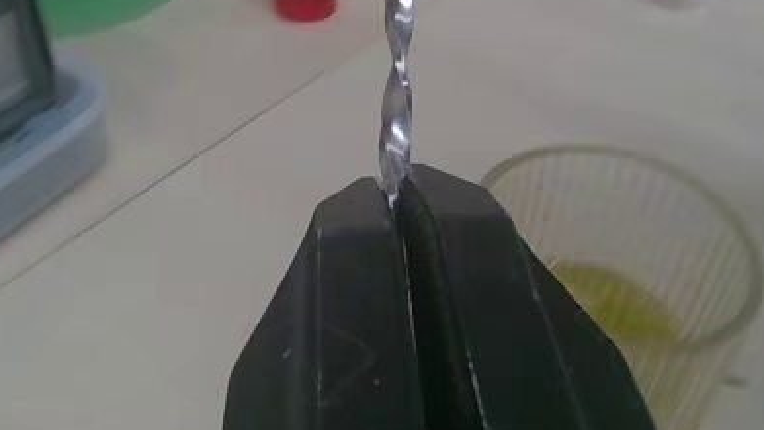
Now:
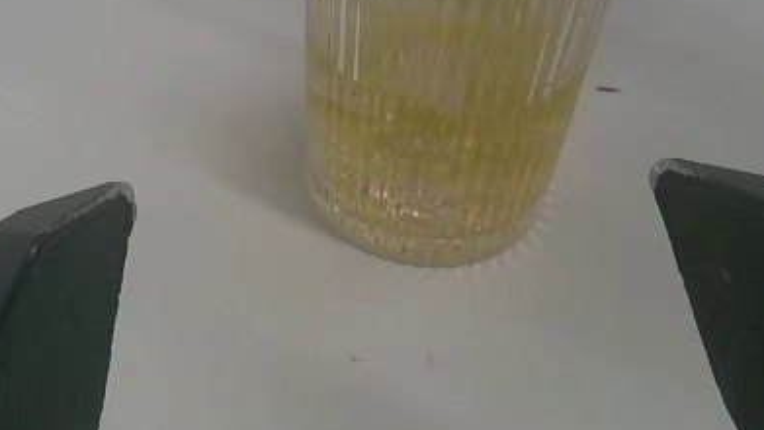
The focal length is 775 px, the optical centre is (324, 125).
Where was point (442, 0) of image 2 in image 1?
hidden
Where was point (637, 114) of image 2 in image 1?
out of view
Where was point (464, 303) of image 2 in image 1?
out of view
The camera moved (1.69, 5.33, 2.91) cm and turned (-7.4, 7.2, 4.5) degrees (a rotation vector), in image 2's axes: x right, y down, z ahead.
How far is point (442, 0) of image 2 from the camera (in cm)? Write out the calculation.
Same point in image 1: hidden, so can't triangulate
Estimated depth ≈ 14.6 cm
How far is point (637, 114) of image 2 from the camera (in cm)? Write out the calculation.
Same point in image 1: out of view, so can't triangulate
Estimated depth ≈ 23.2 cm
